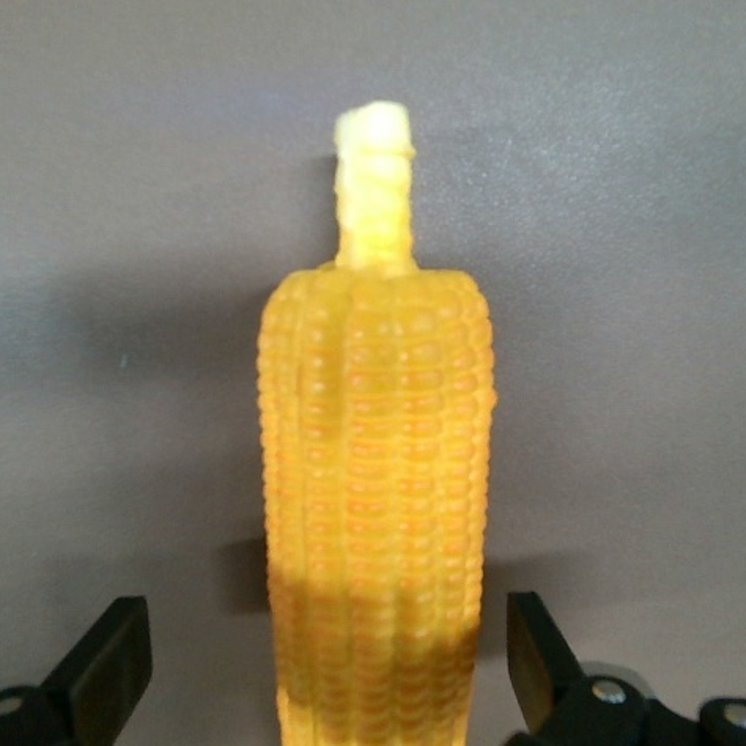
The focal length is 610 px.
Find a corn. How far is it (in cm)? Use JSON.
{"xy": [375, 345], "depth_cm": 11.2}
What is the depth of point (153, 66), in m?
0.138
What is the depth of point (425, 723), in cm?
12.9
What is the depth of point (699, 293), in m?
0.149
